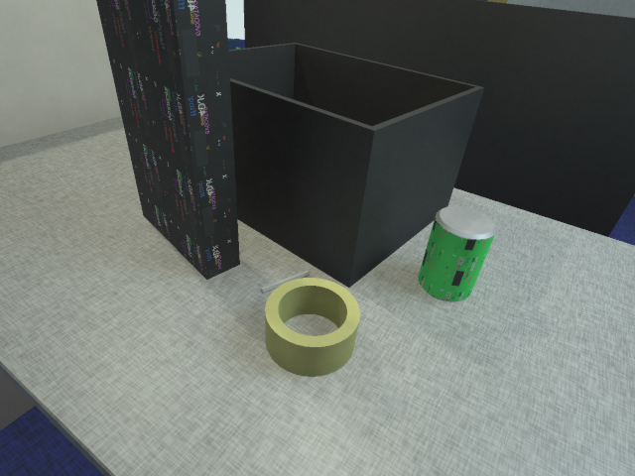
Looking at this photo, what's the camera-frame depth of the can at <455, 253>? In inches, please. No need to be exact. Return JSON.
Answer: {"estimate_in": 19}
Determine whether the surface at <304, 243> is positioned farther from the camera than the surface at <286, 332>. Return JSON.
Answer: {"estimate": true}
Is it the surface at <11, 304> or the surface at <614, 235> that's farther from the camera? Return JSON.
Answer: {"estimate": "surface at <614, 235>"}
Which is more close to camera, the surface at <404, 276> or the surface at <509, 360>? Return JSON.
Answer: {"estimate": "surface at <509, 360>"}
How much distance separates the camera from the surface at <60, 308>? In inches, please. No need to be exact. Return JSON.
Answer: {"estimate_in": 18}
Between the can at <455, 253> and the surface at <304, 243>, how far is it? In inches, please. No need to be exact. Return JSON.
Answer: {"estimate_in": 8}
